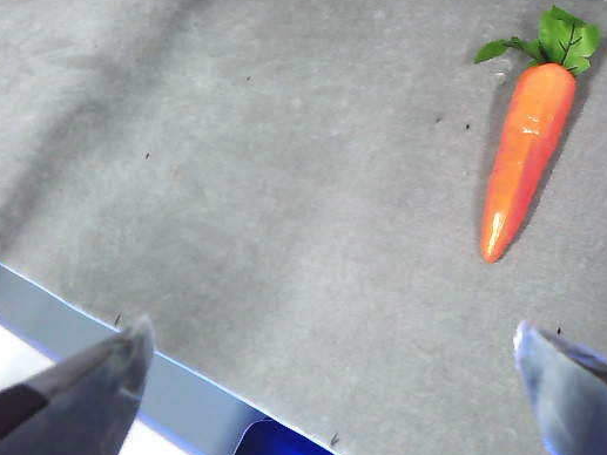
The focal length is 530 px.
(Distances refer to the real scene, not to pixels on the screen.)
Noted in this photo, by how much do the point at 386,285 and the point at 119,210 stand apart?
274mm

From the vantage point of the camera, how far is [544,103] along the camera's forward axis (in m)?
0.344

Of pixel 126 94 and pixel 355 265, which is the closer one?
pixel 355 265

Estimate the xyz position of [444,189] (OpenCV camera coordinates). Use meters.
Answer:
(0.105, -0.029, 0.389)

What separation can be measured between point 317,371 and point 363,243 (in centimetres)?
10.0

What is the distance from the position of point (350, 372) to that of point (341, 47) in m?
0.283

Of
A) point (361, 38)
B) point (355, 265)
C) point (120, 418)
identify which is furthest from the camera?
point (361, 38)

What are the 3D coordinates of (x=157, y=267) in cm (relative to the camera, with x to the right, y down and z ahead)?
(-12.6, 3.5, 47.0)

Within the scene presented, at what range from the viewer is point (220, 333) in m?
0.423

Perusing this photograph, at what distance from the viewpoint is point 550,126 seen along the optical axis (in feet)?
1.133

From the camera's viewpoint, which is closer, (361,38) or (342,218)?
(342,218)

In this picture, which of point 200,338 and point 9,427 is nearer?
point 9,427

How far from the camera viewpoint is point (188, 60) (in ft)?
1.796

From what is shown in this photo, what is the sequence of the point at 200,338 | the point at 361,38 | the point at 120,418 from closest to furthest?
the point at 120,418
the point at 200,338
the point at 361,38

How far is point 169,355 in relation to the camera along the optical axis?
1.426 ft

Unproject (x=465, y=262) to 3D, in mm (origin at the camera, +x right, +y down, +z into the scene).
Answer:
(113, 24, 364)

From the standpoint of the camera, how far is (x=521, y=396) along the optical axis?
12.64 inches

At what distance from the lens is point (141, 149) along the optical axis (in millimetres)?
529

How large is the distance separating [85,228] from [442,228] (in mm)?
339

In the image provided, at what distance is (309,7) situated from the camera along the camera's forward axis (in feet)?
1.663

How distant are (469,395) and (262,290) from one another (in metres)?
0.174

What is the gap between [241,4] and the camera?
54.6 centimetres

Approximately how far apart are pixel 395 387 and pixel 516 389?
0.078 metres
